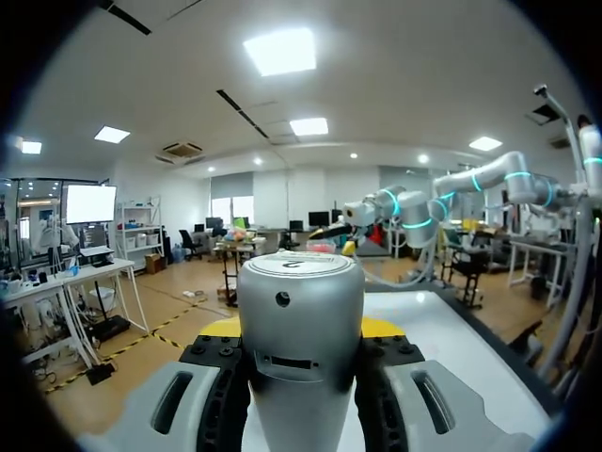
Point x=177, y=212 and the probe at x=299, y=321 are 5.65m apart.
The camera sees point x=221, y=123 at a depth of 2.64m.
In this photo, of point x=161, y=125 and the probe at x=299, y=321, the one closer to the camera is the probe at x=299, y=321.
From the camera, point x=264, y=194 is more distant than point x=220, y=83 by 3.45m.
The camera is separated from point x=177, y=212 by 4.52m.
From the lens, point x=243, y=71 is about 1.50m away.
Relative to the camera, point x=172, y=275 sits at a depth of 3.27m.
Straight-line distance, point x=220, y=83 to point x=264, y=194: 3.52m.
